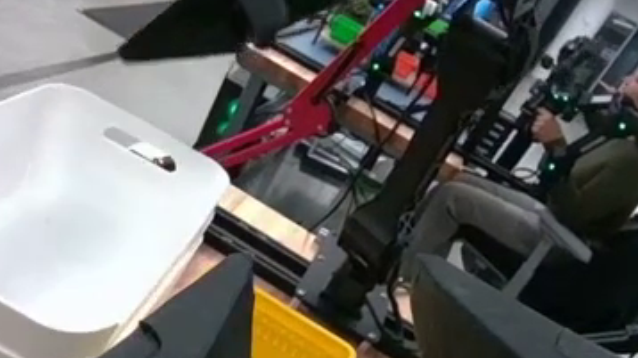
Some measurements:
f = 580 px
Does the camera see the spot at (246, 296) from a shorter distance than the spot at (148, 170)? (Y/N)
Y
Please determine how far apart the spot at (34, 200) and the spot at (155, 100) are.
281.9 cm
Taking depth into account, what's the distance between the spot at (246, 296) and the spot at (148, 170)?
37.2 cm
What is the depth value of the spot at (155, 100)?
314.2 cm
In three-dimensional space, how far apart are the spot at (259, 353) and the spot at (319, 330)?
4.8 cm
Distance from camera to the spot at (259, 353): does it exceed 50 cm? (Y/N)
N
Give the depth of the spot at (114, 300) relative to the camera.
40.4 cm
